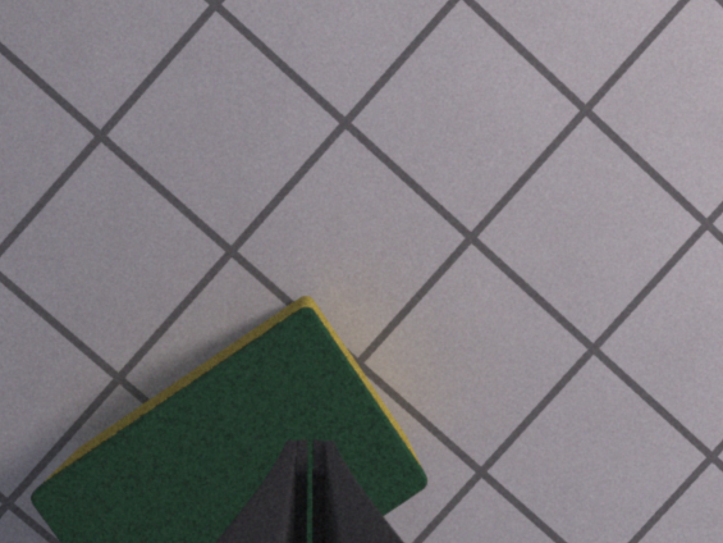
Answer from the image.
The sponge at x=224, y=450 is at a depth of 186 millimetres.
From the spot at x=448, y=213 to the sponge at x=224, y=450 it is 110 millimetres.
The spot at x=448, y=213 sits 227 millimetres from the camera.
The camera's distance to the spot at x=205, y=149 comes out to 218 millimetres.
From where the picture was taken, the spot at x=123, y=398 is about 221 millimetres away.
